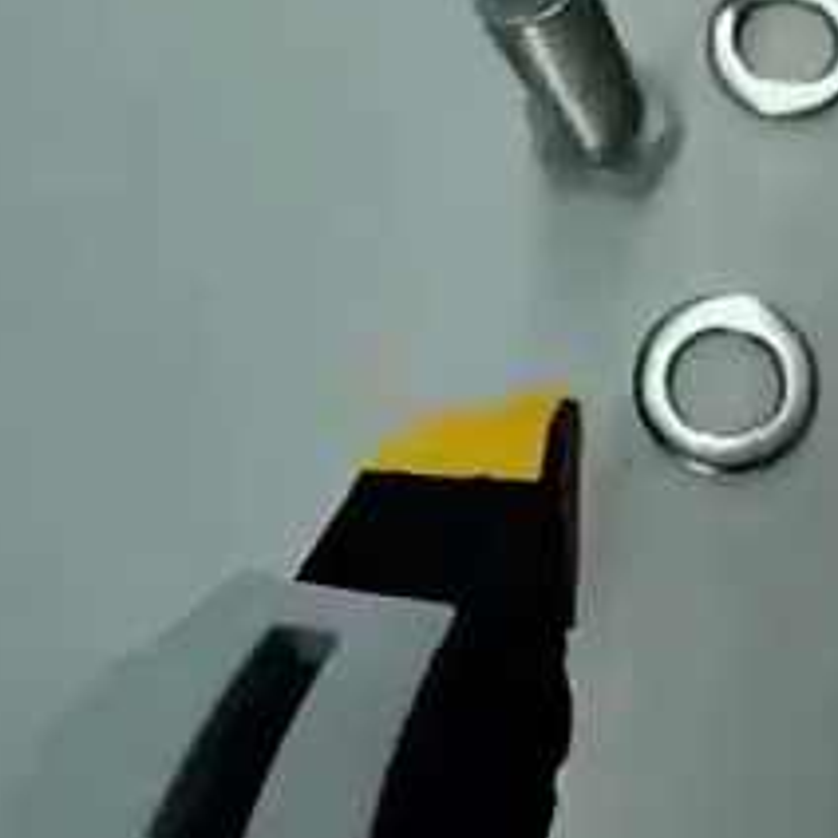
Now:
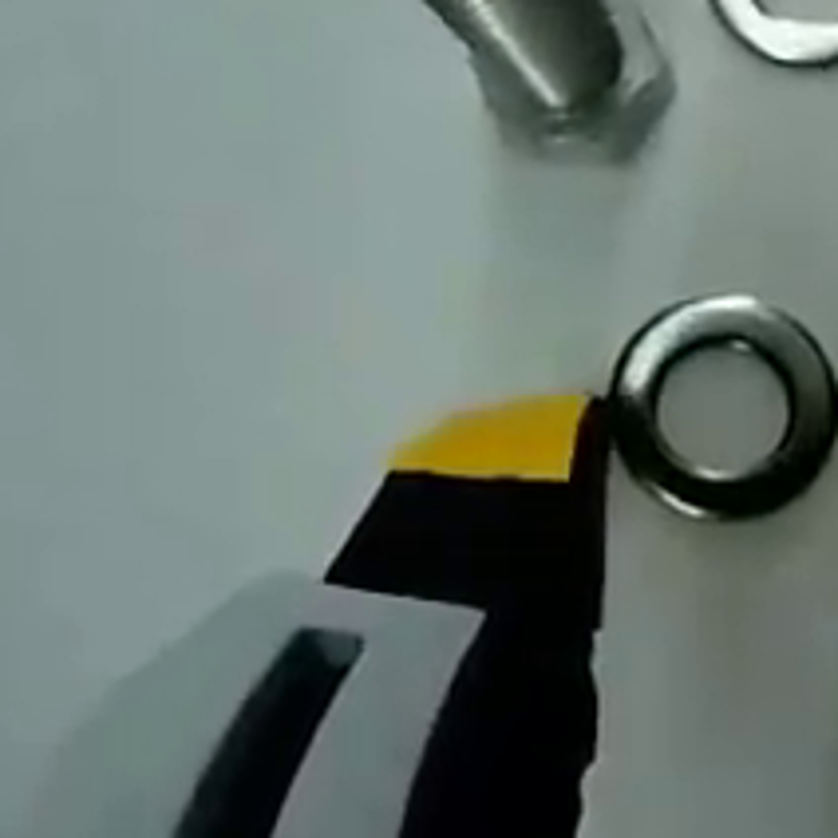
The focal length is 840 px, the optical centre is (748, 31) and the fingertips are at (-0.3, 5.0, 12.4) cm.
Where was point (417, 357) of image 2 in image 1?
[450, 359]
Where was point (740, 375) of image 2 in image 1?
[740, 358]
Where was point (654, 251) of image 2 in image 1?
[667, 263]
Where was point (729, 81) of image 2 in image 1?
[726, 129]
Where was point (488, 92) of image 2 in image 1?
[536, 135]
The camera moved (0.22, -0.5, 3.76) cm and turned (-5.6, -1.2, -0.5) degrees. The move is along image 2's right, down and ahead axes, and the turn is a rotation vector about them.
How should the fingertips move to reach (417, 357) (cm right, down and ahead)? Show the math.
In image 1: (450, 359)
Lens distortion: large, but it has little effect on this depth
Corrected for the turn = (450, 359) rotated by (5.6, 1.2, 0.5) degrees = (476, 263)
Parallax in y = 263 - 357 = -94 px
Pixels from centre = 263 - 31 = 232 px
Depth = (focal length * move down - pixels from centre * move ahead) / parallax = (840 * (-0.5) - 232 * 3.76) / (-94) = (-420 - 872.32) / (-94) = -1292.32 / (-94) = 13.7 cm
Right of the camera ~ -6.1 cm
Down from the camera ~ 6.0 cm
Offset = (right, down, depth) - fingertips = (-6.1, 6.0, 13.7) - (-0.3, 5.0, 12.4) = (-5.8, 1.0, 1.3) cm
Would the fingertips close on that exact spot? no
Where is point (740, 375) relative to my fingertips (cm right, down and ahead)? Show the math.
In image 1: (740, 358)
Lens distortion: large, but it has little effect on this depth
Corrected for the turn = (740, 358) rotated by (5.6, 1.2, 0.5) degrees = (755, 267)
Parallax in y = 267 - 375 = -108 px
Pixels from centre = 267 - 31 = 236 px
Depth = (focal length * move down - pixels from centre * move ahead) / parallax = (840 * (-0.5) - 236 * 3.76) / (-108) = (-420 - 887.36) / (-108) = -1307.36 / (-108) = 12.1 cm
Right of the camera ~ -0.1 cm
Down from the camera ~ 5.3 cm
Offset = (right, down, depth) - fingertips = (-0.1, 5.3, 12.1) - (-0.3, 5.0, 12.4) = (0.2, 0.3, -0.3) cm
Would the fingertips close on that exact spot? yes
